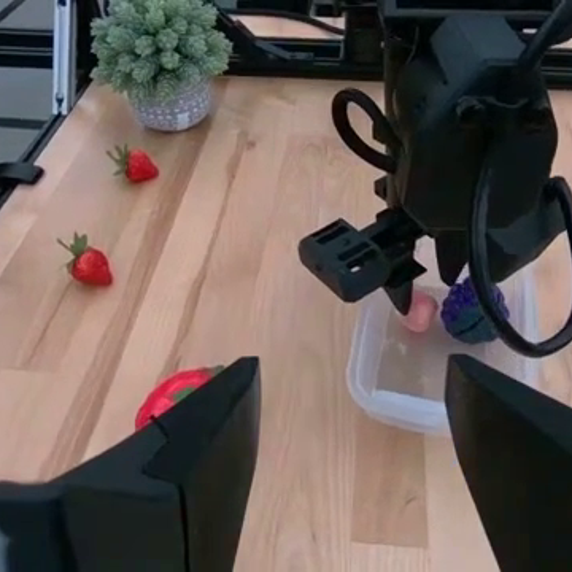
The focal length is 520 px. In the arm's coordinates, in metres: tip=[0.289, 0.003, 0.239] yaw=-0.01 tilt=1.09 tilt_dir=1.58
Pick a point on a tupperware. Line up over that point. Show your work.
Tupperware: at (388, 390)
Spot straight below the gripper: below the picture
Error right in the picture ≈ 0.045 m
Error up in the picture ≈ 0.142 m
Picture right, in the arm's axes = (cos(yaw), sin(yaw)) = (cos(-0.01), sin(-0.01)) = (1.000, -0.010)
Picture up, in the arm's axes = (-sin(yaw), cos(yaw)) = (0.010, 1.000)
Move = error right × picture right + error up × picture up = 0.045 × (1.000, -0.010) + 0.142 × (0.010, 1.000) = (0.046, 0.142) m
New position = tip + move = (0.289, 0.003) + (0.046, 0.142) = (0.335, 0.145) m
Distance to move = √(0.046² + 0.142²) = 0.149 m
Lined up before moving (within 0.02 m)? 0.149 ≥ 0.02, so no
